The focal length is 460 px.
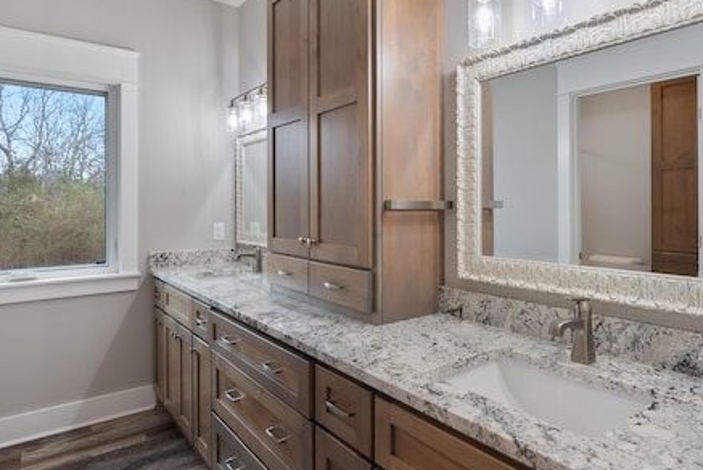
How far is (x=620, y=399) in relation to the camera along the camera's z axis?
1026mm

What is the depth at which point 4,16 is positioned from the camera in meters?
2.64

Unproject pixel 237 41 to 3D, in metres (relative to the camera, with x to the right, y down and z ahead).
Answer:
(-0.80, -1.40, 3.33)

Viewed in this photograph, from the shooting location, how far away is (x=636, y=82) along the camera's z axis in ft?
3.72

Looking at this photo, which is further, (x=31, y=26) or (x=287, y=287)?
(x=31, y=26)

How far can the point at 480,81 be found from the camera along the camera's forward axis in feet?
5.04

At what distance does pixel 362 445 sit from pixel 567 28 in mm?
1274

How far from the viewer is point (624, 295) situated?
1.17m

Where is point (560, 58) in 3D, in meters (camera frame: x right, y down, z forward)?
(0.62, -0.52, 1.28)

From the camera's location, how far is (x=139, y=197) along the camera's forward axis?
3.05 metres

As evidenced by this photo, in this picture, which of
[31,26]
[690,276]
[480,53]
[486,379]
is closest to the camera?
[690,276]

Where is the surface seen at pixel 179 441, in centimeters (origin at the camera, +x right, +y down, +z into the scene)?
(-92, 112, 272)

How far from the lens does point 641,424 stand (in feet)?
2.73

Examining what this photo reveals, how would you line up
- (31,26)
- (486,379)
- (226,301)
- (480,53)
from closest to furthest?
(486,379) < (480,53) < (226,301) < (31,26)

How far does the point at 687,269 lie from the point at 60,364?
316cm

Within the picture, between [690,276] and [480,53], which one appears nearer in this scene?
[690,276]

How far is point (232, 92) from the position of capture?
3.33m

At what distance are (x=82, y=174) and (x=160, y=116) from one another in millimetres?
572

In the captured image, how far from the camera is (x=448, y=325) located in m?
1.57

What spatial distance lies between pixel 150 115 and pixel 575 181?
269 cm

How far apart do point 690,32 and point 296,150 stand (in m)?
1.41

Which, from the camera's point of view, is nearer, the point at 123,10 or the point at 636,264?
the point at 636,264

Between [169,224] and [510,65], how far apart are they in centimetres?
248
